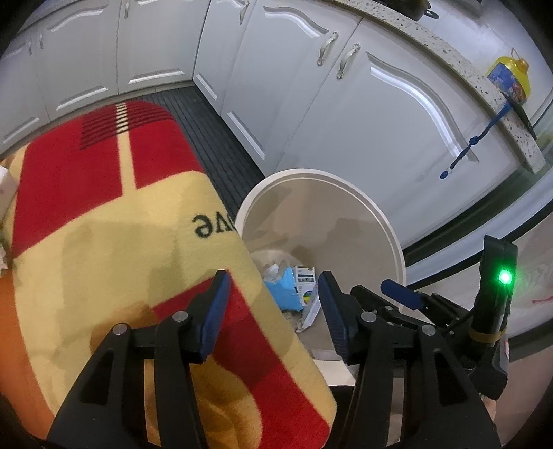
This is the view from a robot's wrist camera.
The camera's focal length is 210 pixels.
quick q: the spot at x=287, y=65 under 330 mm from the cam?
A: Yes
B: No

B

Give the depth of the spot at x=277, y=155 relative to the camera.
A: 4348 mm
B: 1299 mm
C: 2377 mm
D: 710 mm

D

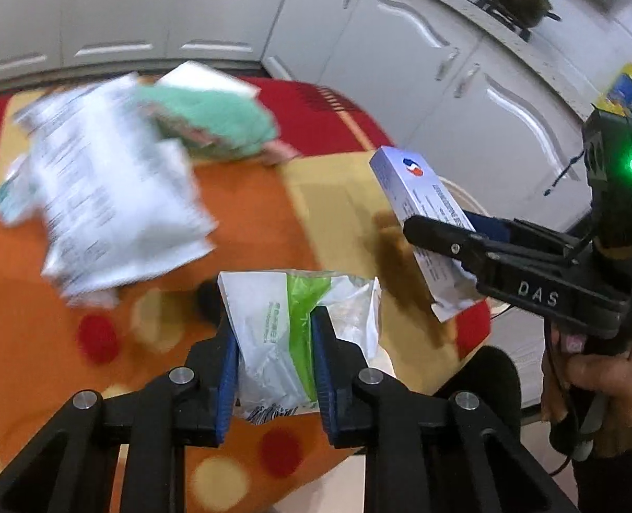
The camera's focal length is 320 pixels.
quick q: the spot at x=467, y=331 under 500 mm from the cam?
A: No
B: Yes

B

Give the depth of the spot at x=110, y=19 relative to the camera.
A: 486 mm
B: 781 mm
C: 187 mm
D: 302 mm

B

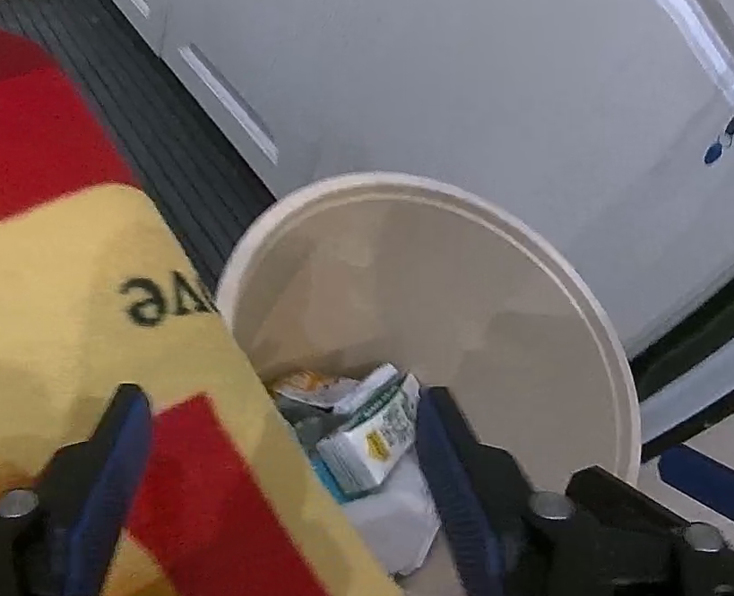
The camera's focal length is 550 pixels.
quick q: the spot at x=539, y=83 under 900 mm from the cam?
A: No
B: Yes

B

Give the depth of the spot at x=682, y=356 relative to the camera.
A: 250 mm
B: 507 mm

B

